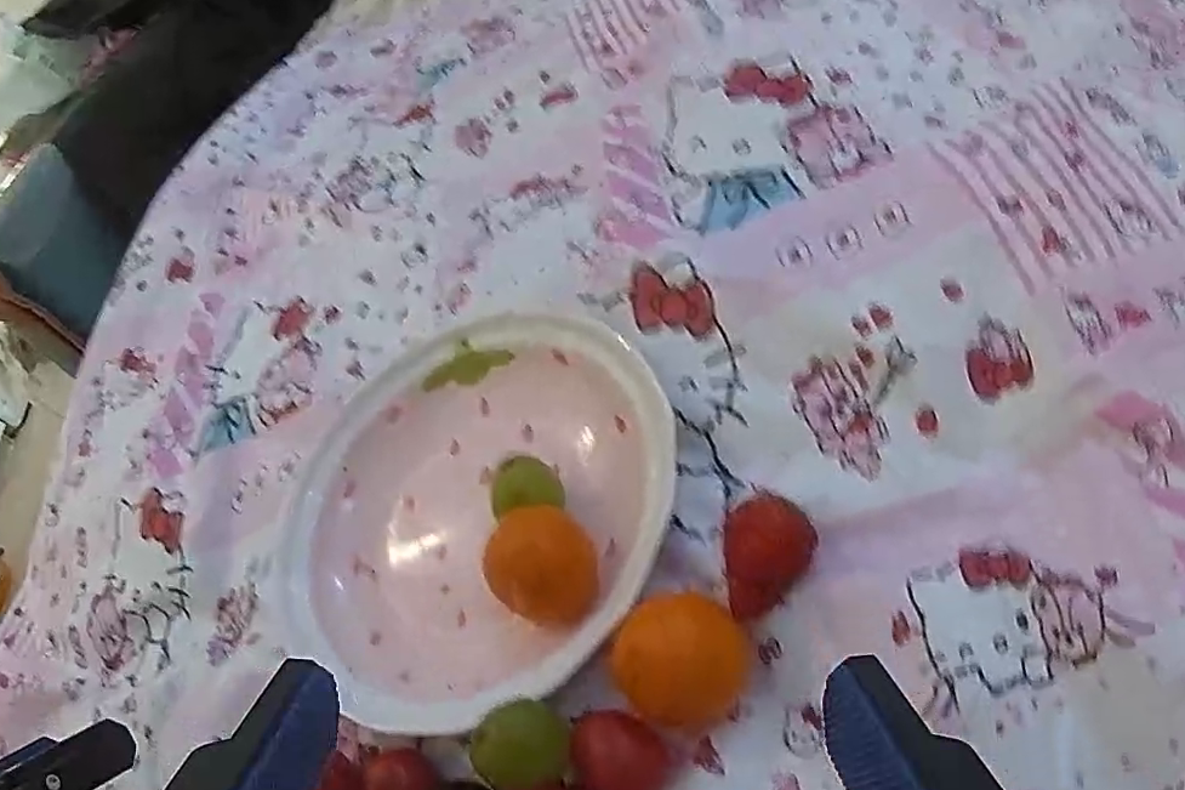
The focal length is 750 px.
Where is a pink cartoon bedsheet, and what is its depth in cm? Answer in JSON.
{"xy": [1031, 191], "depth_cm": 24.5}
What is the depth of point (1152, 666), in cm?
15.6
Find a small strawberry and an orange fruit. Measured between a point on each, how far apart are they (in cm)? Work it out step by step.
Small strawberry: at (768, 535), depth ≈ 23.0 cm
Orange fruit: at (681, 657), depth ≈ 22.0 cm
Difference across the image ≈ 4.6 cm
Depth difference = 23.0 - 22.0 = 1.0 cm
Distance = √(difference across the image² + depth difference²) = √(4.6² + 1.0²) = 4.7 cm
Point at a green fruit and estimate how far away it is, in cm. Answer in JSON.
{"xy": [519, 750], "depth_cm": 22.3}
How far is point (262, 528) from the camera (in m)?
0.378
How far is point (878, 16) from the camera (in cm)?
34.7
